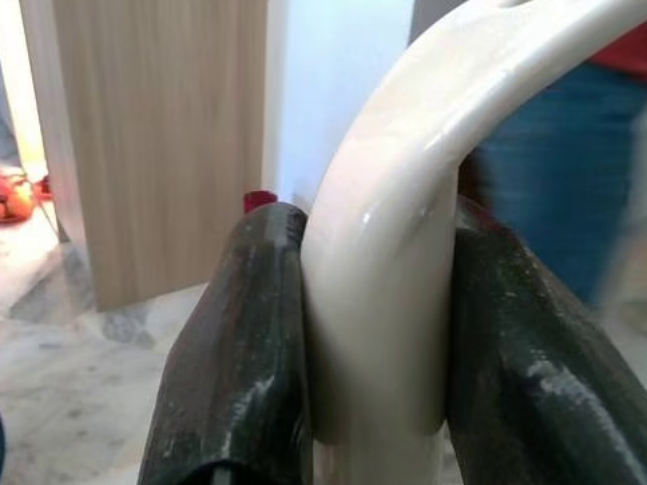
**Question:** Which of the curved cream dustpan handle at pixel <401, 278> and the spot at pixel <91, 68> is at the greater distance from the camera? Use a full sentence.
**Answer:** Given the curved cream dustpan handle at pixel <401, 278> and the spot at pixel <91, 68>, the farther one from the lens is the spot at pixel <91, 68>.

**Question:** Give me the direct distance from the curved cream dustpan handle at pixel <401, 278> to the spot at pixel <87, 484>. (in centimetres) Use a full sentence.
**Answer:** The real-world distance between the curved cream dustpan handle at pixel <401, 278> and the spot at pixel <87, 484> is approximately 102.7 centimetres.

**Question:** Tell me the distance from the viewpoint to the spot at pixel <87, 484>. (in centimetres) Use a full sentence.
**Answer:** The z-distance from the camera to the spot at pixel <87, 484> is 91.1 centimetres.

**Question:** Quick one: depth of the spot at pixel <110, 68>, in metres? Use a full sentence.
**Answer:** In this image, the depth of the spot at pixel <110, 68> is roughly 1.027 metres.

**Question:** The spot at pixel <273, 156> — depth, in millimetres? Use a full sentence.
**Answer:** From the viewpoint of this photo, the spot at pixel <273, 156> is 1302 millimetres away.

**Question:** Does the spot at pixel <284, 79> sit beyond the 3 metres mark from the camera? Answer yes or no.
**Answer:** No

